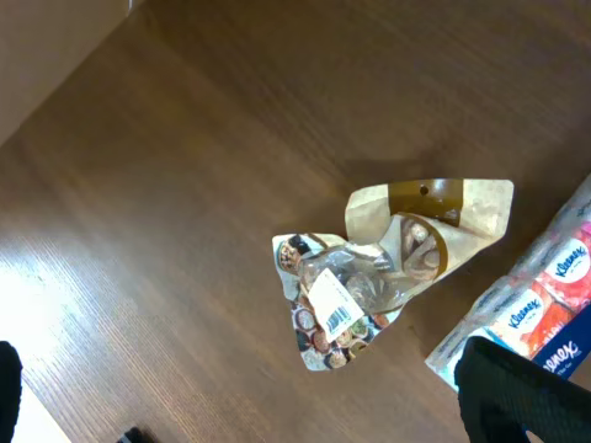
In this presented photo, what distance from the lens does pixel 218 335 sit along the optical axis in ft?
1.305

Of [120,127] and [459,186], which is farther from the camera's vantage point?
[120,127]

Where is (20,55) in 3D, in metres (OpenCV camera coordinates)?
(-0.295, -0.178, 0.399)

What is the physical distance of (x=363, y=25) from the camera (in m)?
0.454

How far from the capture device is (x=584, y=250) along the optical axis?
33.6 cm

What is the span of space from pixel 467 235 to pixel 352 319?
4.64 inches

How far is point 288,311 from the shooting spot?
399mm

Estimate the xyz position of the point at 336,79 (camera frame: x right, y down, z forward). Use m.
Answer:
(0.044, -0.155, 0.443)

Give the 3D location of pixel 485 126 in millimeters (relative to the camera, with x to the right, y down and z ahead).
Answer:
(191, -97, 424)

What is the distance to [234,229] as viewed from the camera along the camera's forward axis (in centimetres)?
41.8

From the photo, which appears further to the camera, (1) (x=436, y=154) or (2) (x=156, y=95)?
(2) (x=156, y=95)

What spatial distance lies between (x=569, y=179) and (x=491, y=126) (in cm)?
8.7

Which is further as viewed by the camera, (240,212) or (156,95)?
(156,95)

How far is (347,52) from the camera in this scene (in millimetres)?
449

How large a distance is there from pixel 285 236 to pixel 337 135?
0.122 metres

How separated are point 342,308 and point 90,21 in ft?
1.389

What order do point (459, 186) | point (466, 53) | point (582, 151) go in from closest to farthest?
point (459, 186) < point (582, 151) < point (466, 53)

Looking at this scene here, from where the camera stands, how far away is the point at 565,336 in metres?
0.328

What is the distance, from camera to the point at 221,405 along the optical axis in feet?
1.264

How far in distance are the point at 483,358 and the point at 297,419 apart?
33.4 centimetres

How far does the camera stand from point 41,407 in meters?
0.394

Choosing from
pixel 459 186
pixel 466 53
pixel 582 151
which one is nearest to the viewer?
pixel 459 186

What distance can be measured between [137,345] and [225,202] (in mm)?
175
